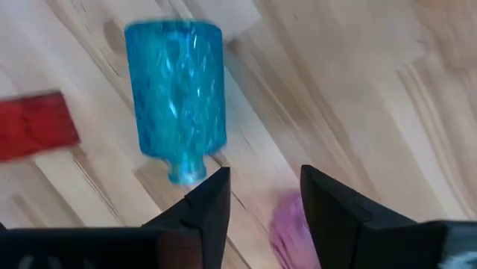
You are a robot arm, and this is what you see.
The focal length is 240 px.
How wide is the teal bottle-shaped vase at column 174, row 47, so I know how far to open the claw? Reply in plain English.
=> The teal bottle-shaped vase at column 174, row 47 measures 56 millimetres across.
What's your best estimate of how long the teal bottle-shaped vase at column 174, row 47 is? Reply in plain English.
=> The span of the teal bottle-shaped vase at column 174, row 47 along its longest direction is 101 millimetres.
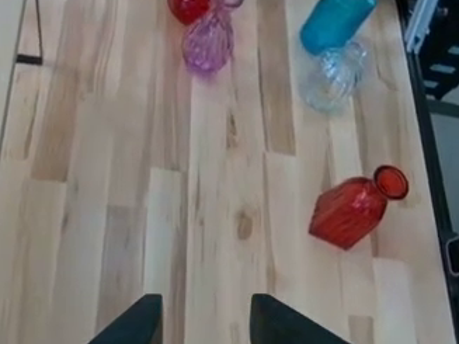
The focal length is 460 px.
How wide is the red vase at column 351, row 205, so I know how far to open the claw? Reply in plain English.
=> The red vase at column 351, row 205 measures 56 millimetres across.
